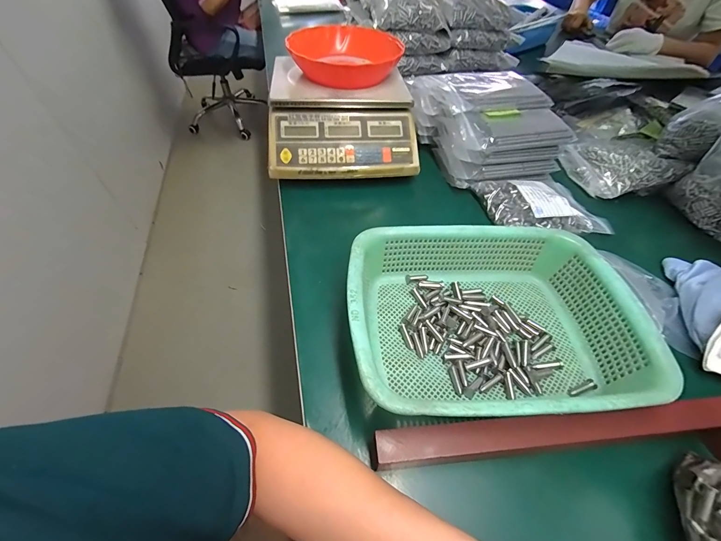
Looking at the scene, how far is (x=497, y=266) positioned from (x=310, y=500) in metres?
0.345

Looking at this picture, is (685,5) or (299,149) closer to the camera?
(299,149)

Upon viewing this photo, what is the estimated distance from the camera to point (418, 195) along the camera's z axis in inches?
23.55

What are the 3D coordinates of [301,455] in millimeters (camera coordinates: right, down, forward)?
(-47, 146, 252)

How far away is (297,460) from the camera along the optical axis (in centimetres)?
25.0

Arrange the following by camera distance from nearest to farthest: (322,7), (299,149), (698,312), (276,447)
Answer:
(276,447) < (698,312) < (299,149) < (322,7)

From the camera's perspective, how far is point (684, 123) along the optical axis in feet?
1.786

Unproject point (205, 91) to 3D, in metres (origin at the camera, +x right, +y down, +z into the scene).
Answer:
(-1.005, -1.156, 2.067)

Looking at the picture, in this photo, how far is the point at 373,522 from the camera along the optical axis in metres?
0.228

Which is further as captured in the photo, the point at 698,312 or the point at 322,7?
the point at 322,7

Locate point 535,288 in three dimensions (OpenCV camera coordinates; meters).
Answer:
(0.233, 0.024, 0.424)

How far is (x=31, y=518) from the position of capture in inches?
4.17

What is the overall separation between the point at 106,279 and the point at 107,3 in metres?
1.359

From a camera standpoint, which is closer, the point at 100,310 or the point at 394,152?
the point at 394,152

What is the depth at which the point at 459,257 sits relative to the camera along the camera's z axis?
1.372ft

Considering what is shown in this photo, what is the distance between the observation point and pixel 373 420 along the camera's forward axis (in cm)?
31.7

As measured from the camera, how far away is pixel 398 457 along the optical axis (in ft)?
0.880

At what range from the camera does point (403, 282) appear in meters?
0.423

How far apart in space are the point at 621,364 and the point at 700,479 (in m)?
0.101

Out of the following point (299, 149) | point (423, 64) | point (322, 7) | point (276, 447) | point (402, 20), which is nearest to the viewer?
point (276, 447)

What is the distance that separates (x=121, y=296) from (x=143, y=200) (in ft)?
1.527

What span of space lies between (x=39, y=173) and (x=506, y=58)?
1.412 meters
